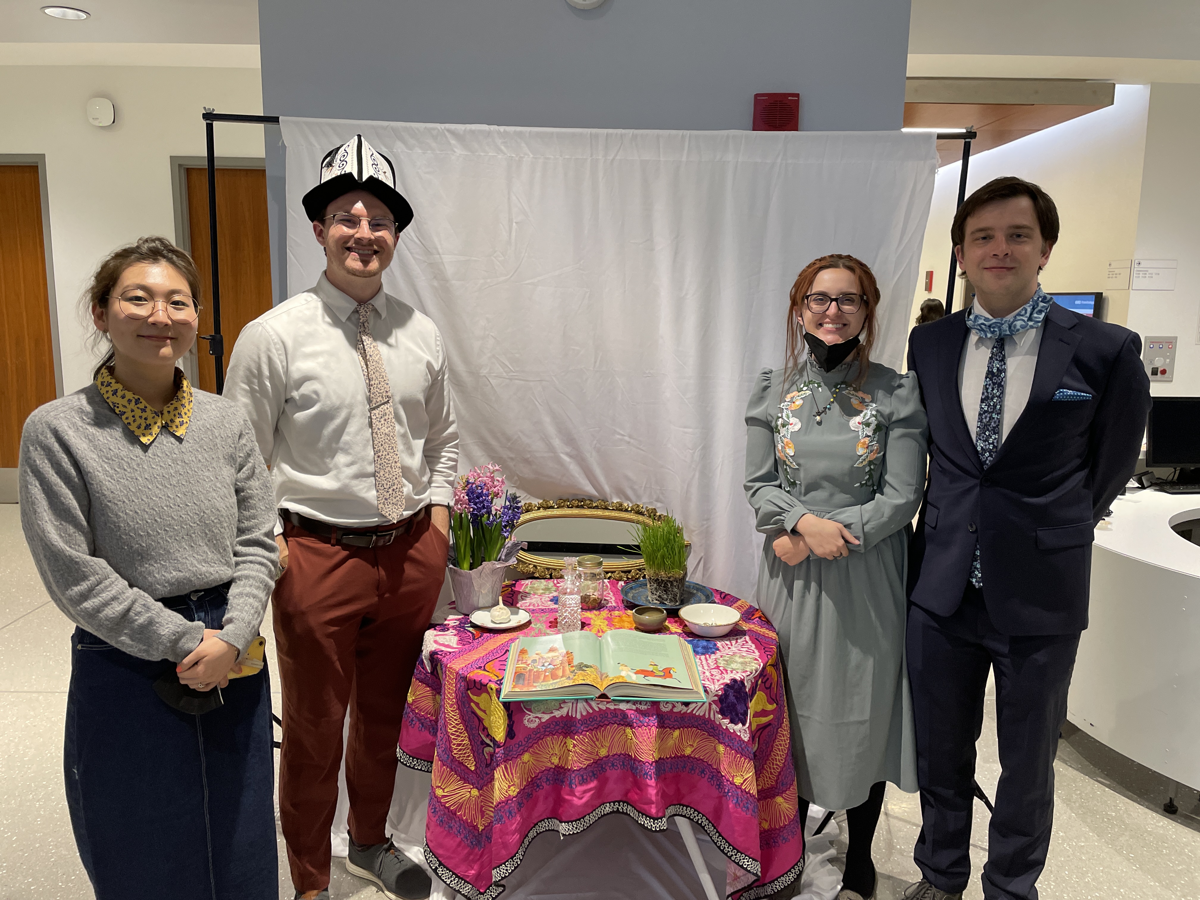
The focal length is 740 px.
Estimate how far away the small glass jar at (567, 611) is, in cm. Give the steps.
Endpoints: (569, 594), (569, 632)
Physical span ~ 10.1 cm
Apparent span = 632 - 594 = 38 px
Distance = focal length * physical span / apparent span = 740 * 10.1 / 38 = 196.7 cm
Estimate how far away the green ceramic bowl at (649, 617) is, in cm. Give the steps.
Endpoints: (632, 616), (666, 616)
Physical span ~ 9.1 cm
Apparent span = 666 - 632 = 34 px
Distance = focal length * physical span / apparent span = 740 * 9.1 / 34 = 198.1 cm
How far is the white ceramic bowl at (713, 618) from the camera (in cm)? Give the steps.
Endpoints: (679, 616), (740, 616)
Physical span ~ 15.7 cm
Apparent span = 740 - 679 = 61 px
Distance = focal length * physical span / apparent span = 740 * 15.7 / 61 = 190.5 cm
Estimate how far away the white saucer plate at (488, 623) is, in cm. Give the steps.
Endpoints: (470, 621), (531, 617)
Physical span ~ 16.3 cm
Apparent span = sqrt((531 - 470)**2 + (621 - 617)**2) = 61 px
Distance = focal length * physical span / apparent span = 740 * 16.3 / 61 = 197.7 cm
